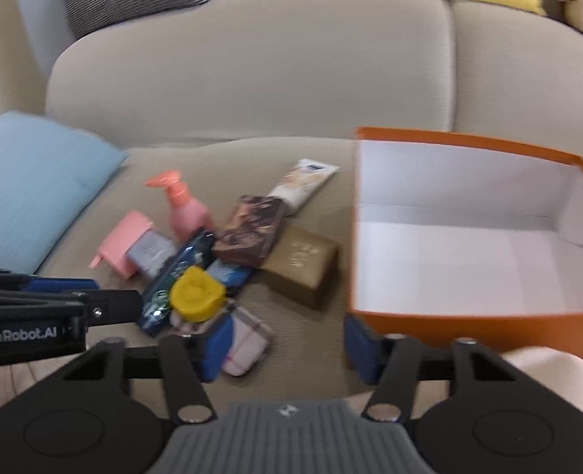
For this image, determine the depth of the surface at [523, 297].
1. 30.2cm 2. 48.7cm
1
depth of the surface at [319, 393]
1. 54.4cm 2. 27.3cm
2
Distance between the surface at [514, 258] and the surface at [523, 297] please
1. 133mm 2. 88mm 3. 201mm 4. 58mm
4
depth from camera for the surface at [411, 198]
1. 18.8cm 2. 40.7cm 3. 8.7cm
2
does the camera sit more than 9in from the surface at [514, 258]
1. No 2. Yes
2
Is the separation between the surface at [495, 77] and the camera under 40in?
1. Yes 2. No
1
